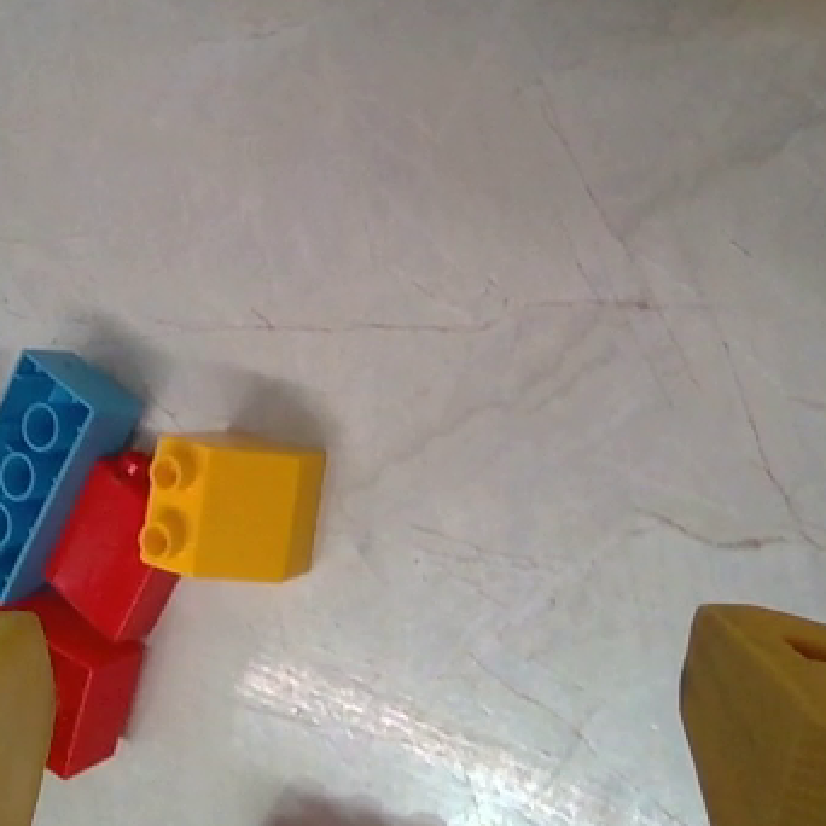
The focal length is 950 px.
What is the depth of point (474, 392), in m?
0.22
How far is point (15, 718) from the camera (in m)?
0.09
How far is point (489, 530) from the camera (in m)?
0.22
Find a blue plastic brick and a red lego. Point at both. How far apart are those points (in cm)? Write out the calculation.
Blue plastic brick: at (66, 416), depth ≈ 25.7 cm
Red lego: at (95, 670), depth ≈ 24.3 cm
Gap across the image ≈ 6.5 cm
Depth gap = 25.7 − 24.3 = 1.4 cm
Total distance = √(gap across the image² + depth gap²) = √(6.5² + 1.4²) = 6.6 cm
